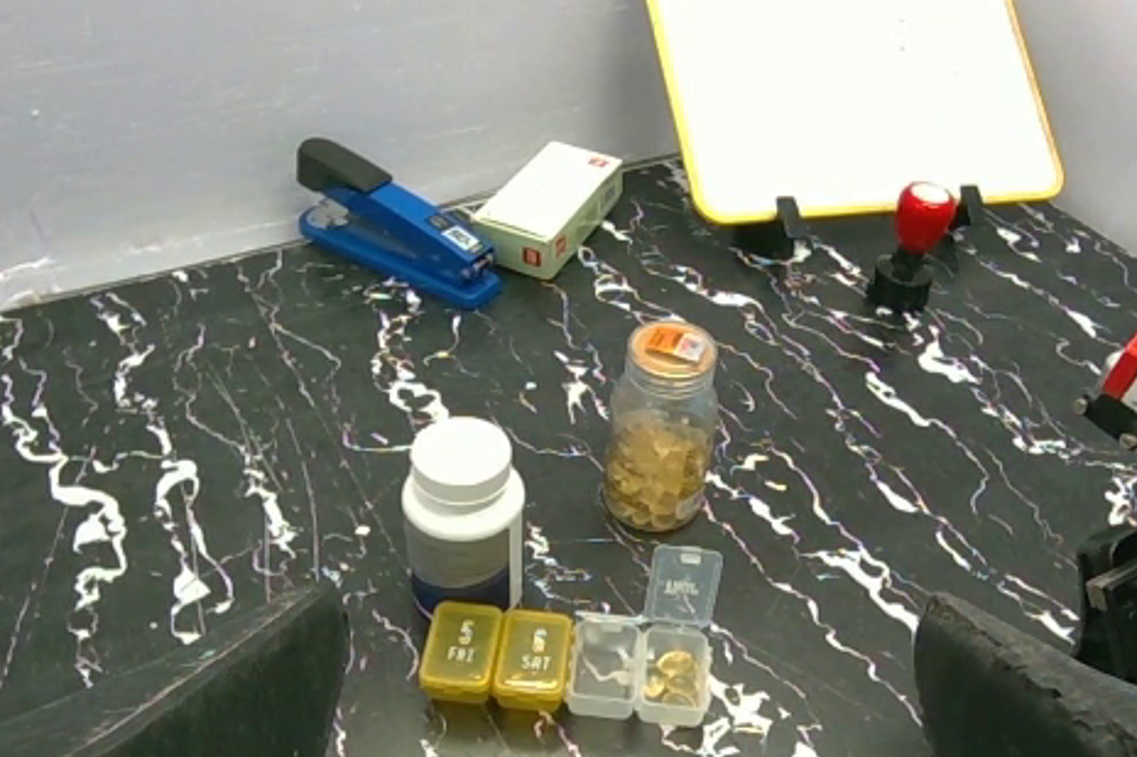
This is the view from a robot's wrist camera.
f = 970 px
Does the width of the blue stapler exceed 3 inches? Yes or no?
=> No
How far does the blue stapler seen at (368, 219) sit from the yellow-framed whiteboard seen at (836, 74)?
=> They're about 13.7 inches apart.
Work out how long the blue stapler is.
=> around 5.8 inches
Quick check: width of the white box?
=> The white box: about 2.4 inches.
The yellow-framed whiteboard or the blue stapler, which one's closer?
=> The blue stapler is in front.
